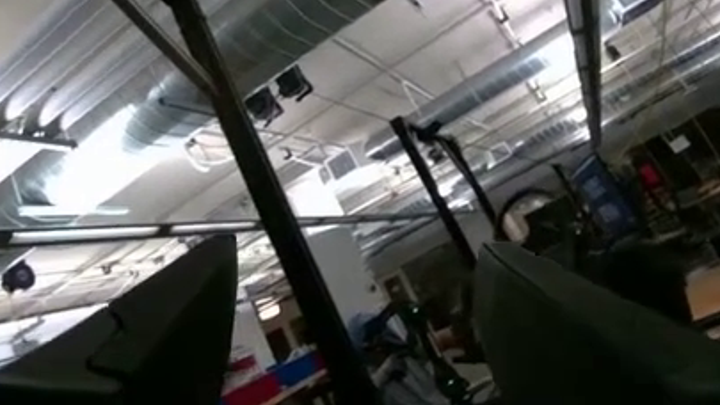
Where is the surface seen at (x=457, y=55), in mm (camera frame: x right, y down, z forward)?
(848, -1297, 5101)

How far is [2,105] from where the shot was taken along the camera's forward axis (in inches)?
92.18

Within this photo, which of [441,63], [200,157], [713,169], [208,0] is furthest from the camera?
[713,169]

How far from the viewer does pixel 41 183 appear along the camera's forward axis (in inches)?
126.01

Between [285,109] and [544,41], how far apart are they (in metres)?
2.430

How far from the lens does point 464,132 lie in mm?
5946

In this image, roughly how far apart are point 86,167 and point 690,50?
216.79 inches

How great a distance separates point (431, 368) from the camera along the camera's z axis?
2.413 metres

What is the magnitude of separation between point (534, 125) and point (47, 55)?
492.0 cm

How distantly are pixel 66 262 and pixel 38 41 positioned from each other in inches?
155.91

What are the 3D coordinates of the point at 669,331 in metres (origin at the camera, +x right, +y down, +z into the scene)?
(0.036, 0.015, 0.073)

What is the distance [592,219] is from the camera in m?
3.314

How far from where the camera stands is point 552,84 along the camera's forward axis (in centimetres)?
577.6

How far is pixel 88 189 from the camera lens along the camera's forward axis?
134.23 inches

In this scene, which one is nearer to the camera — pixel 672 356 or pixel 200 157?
pixel 672 356

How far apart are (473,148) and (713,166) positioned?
86.38 inches

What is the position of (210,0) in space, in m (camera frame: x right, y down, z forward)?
(-0.630, -0.850, 2.326)

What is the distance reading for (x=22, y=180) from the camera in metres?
3.107

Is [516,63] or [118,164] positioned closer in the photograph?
[118,164]

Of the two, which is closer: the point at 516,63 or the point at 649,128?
the point at 516,63

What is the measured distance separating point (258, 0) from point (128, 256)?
13.094 ft

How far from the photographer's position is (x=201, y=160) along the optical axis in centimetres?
450.5

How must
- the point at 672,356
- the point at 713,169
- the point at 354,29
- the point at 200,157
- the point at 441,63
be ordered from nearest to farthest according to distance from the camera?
the point at 672,356 → the point at 354,29 → the point at 200,157 → the point at 441,63 → the point at 713,169
